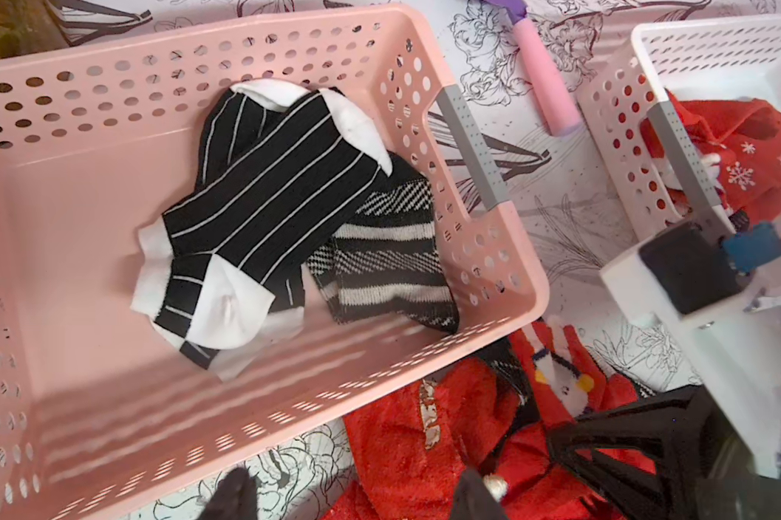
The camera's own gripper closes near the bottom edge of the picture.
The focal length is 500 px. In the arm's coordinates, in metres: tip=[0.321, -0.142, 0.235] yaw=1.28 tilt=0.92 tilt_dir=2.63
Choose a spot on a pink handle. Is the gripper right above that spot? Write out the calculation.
Pink handle: pixel (555, 103)
Spot straight below the gripper: (256, 467)
Offset right in the image ≈ 0.231 m
Offset up in the image ≈ 0.262 m
Image right, in the arm's axes = (cos(yaw), sin(yaw)) = (cos(1.28), sin(1.28)) = (0.287, 0.958)
Image up, in the arm's axes = (-sin(yaw), cos(yaw)) = (-0.958, 0.287)
Move = offset right × image right + offset up × image up = 0.231 × (0.287, 0.958) + 0.262 × (-0.958, 0.287) = (-0.185, 0.296) m
Target = tip + move = (0.321, -0.142) + (-0.185, 0.296) = (0.136, 0.154) m
Length of the move = √((-0.185)² + 0.296²) = 0.349 m
Lined up (within 0.02 m)? 0.349 ≥ 0.02, so no
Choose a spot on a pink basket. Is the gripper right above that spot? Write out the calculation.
Pink basket: pixel (43, 148)
Spot straight below the gripper: (256, 467)
Offset right in the image ≈ -0.145 m
Offset up in the image ≈ 0.172 m
Image right, in the arm's axes = (cos(yaw), sin(yaw)) = (cos(1.28), sin(1.28)) = (0.287, 0.958)
Image up, in the arm's axes = (-sin(yaw), cos(yaw)) = (-0.958, 0.287)
Move = offset right × image right + offset up × image up = -0.145 × (0.287, 0.958) + 0.172 × (-0.958, 0.287) = (-0.206, -0.090) m
Target = tip + move = (0.321, -0.142) + (-0.206, -0.090) = (0.115, -0.232) m
Length of the move = √((-0.206)² + (-0.090)²) = 0.225 m
Lined up (within 0.02 m)? 0.225 ≥ 0.02, so no
